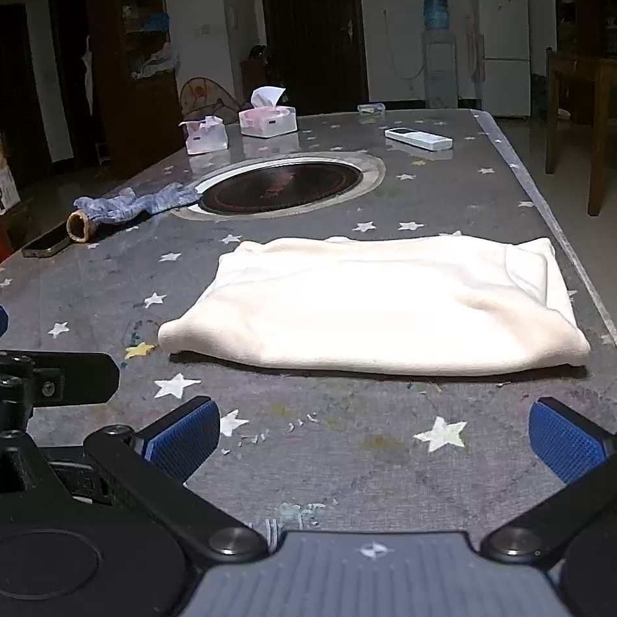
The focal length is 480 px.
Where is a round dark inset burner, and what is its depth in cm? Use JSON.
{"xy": [293, 182], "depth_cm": 67.6}
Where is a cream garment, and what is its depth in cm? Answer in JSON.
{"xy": [422, 305], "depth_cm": 31.8}
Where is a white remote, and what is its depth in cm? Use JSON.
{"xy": [432, 142], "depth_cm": 76.1}
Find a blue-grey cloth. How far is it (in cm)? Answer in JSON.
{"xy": [124, 206], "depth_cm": 59.9}
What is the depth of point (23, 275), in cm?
46.9
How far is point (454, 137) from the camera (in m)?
0.843
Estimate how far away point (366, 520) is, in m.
0.197
